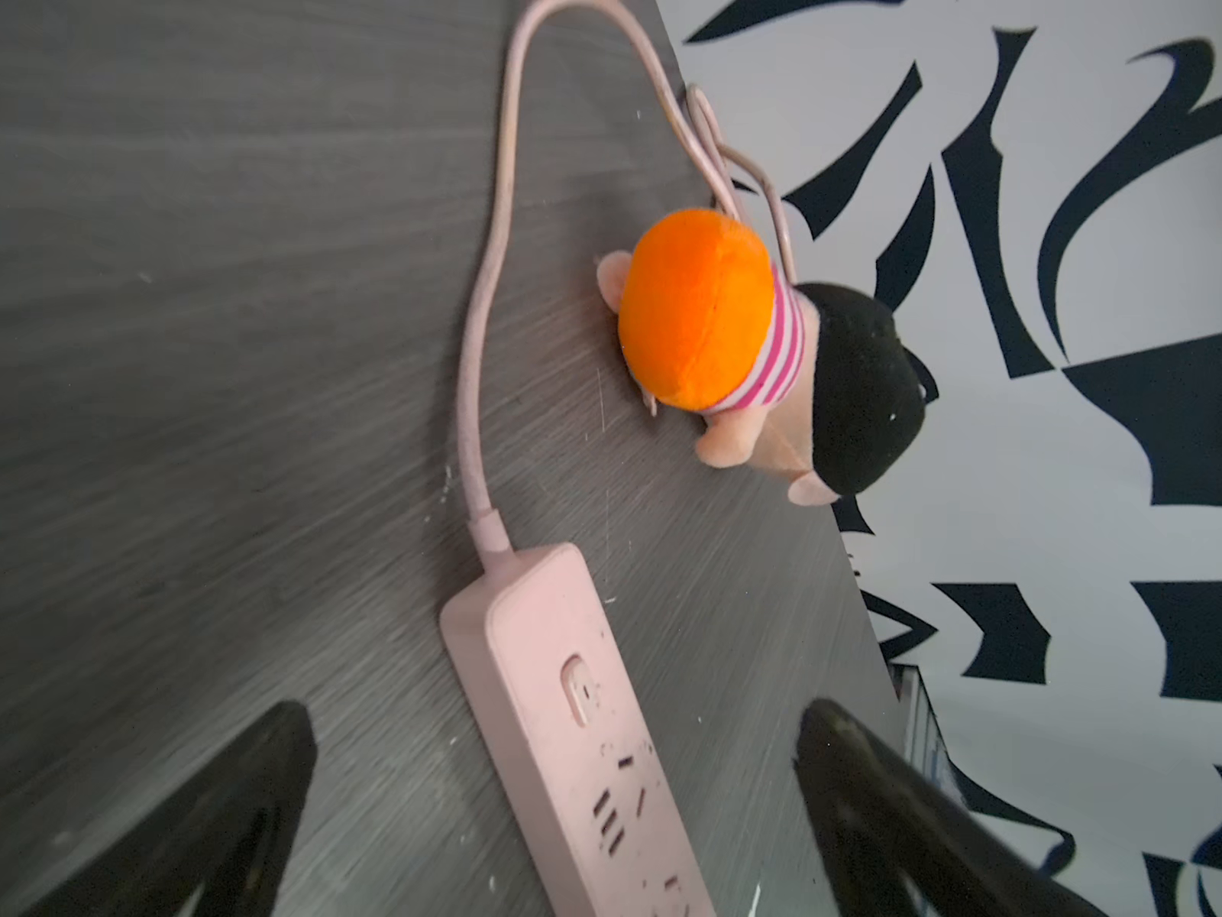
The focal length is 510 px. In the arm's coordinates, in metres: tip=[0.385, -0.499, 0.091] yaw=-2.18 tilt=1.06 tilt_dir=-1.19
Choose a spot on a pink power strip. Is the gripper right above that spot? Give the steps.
Pink power strip: at (536, 635)
Spot straight below the gripper: (376, 703)
Offset right in the picture ~ 0.030 m
Offset up in the picture ~ 0.016 m
Picture right, in the arm's axes = (cos(yaw), sin(yaw)) = (cos(-2.18), sin(-2.18)) = (-0.572, -0.820)
Picture up, in the arm's axes = (-sin(yaw), cos(yaw)) = (0.820, -0.572)
Move = offset right * picture right + offset up * picture up = 0.030 * (-0.572, -0.820) + 0.016 * (0.820, -0.572) = (-0.004, -0.034) m
Target = tip + move = (0.385, -0.499) + (-0.004, -0.034) = (0.381, -0.533) m
Length of the move = sqrt((-0.004)**2 + (-0.034)**2) = 0.034 m
Lined up (within 0.02 m)? 0.034 >= 0.02, so no
